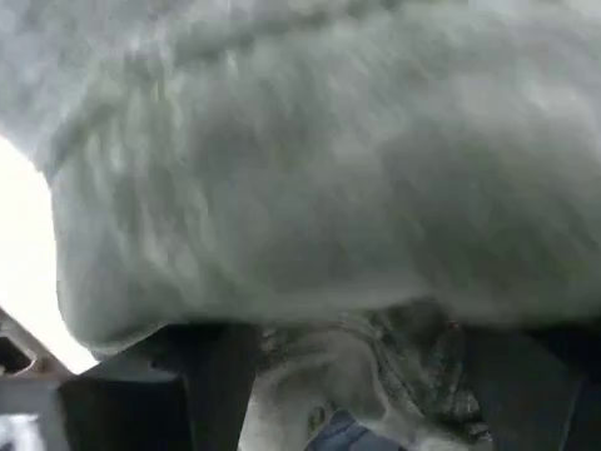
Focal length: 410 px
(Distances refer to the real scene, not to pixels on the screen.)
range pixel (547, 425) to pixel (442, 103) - 6cm
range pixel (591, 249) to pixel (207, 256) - 6cm
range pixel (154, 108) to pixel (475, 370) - 9cm
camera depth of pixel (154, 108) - 8cm
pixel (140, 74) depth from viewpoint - 9cm
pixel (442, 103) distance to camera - 6cm
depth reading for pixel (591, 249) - 6cm
